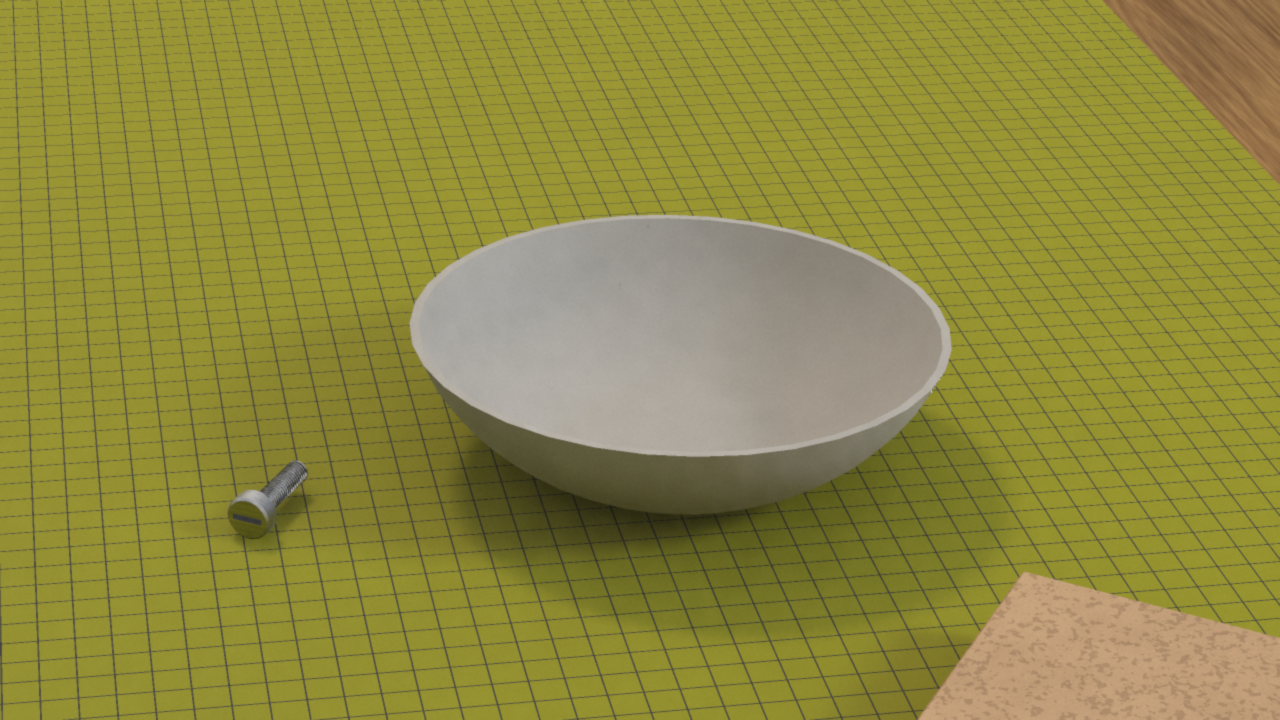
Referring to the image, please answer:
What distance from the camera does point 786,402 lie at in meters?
1.053

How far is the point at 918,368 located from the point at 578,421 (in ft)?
0.394

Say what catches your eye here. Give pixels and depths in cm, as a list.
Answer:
- bowl [679,358]: 107.4 cm

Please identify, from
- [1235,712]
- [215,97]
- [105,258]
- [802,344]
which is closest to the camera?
[1235,712]

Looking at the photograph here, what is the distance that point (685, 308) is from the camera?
1082 millimetres

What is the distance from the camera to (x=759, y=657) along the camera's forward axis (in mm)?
914

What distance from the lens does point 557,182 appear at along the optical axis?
1232 mm

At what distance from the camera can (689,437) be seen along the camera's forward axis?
103.0 centimetres

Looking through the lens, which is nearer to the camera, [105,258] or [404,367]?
[404,367]

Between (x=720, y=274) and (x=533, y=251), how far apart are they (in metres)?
0.069

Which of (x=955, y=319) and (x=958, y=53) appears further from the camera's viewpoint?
(x=958, y=53)

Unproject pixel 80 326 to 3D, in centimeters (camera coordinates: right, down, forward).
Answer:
(-20.6, -1.2, 110.1)

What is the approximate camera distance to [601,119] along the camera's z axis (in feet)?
4.247

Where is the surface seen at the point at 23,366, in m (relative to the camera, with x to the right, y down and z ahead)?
(-0.221, 0.002, 1.071)

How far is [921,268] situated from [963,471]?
0.163 metres

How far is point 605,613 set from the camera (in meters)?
0.934

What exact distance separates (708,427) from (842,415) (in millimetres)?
47

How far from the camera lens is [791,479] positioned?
949 mm
